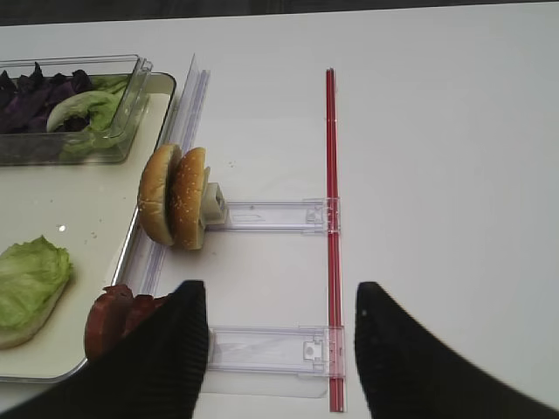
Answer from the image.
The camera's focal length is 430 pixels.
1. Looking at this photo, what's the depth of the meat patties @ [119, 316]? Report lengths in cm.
30.4
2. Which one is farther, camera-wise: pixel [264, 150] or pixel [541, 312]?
pixel [264, 150]
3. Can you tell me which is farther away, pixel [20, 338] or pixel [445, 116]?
pixel [445, 116]
